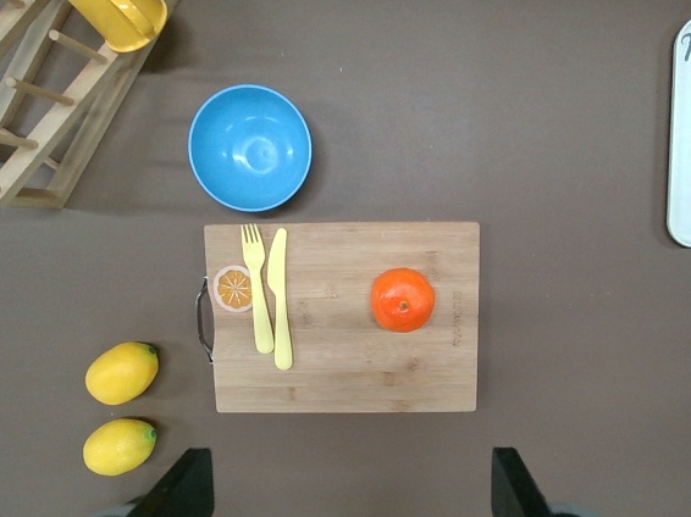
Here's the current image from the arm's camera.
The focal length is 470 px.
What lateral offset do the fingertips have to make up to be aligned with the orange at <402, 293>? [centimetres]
Should be 3.0 cm right.
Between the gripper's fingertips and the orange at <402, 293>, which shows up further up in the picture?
The orange at <402, 293> is further up in the picture.
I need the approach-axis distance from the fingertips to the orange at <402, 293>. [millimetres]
353 mm more.
